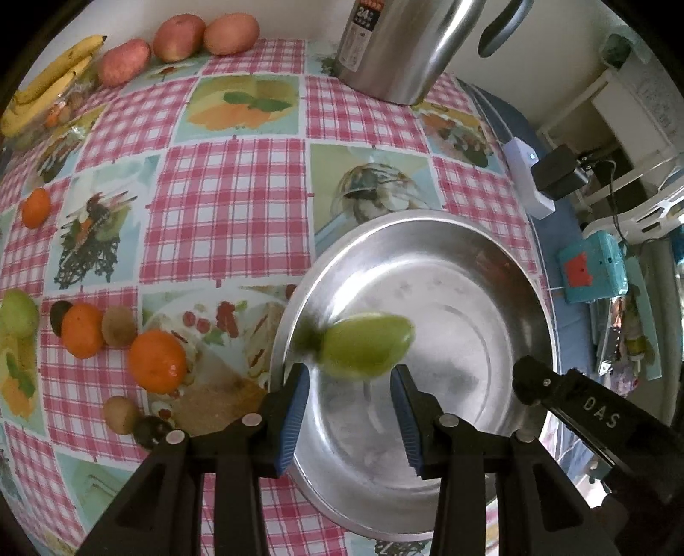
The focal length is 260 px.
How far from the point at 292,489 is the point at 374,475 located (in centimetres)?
5.5

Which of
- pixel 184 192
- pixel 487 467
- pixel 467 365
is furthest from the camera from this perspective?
pixel 467 365

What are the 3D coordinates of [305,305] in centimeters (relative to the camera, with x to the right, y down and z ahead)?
(-2.1, 0.2, 13.1)

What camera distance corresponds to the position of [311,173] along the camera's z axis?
0.590 feet

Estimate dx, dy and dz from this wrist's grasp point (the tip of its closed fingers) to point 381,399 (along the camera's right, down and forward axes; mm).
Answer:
(23, 28, 30)

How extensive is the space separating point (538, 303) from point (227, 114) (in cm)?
31.4

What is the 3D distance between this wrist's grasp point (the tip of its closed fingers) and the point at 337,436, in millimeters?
51

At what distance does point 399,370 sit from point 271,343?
0.266 feet

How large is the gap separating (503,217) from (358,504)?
0.283 meters

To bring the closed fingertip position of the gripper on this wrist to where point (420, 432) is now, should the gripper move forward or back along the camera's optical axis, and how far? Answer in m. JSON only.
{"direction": "back", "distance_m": 0.059}

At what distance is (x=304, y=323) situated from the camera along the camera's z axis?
135 mm

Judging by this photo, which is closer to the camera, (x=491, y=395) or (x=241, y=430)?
(x=241, y=430)

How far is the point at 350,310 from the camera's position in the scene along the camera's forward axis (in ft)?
0.541

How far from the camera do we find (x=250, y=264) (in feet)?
0.512

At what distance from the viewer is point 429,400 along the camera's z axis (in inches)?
3.39

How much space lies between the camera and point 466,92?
285mm

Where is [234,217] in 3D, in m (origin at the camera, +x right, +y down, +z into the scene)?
(-0.075, -0.056, 0.159)

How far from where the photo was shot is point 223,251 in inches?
6.02

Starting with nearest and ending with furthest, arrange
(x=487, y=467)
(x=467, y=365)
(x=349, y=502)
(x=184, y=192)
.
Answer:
(x=487, y=467) → (x=349, y=502) → (x=184, y=192) → (x=467, y=365)

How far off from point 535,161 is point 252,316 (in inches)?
14.69

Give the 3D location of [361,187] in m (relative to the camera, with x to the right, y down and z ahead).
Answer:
(0.011, -0.088, 0.188)

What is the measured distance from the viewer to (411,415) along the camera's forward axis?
0.081 meters

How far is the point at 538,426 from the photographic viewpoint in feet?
0.524

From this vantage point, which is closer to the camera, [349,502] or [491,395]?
[349,502]

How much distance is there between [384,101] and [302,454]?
0.327 metres

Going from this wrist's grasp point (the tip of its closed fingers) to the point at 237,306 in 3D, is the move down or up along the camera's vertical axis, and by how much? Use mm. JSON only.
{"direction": "up", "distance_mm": 32}

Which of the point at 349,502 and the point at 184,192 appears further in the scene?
the point at 184,192
